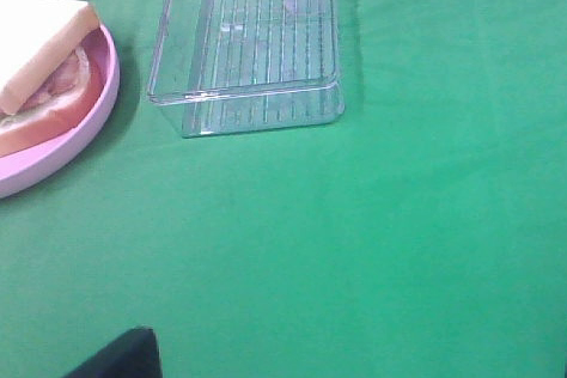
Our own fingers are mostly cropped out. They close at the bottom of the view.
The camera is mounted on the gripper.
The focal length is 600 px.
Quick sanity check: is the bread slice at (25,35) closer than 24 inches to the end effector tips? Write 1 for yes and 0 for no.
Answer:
1
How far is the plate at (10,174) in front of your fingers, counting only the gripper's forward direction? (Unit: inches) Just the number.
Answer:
11.1
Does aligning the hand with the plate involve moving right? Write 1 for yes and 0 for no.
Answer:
0
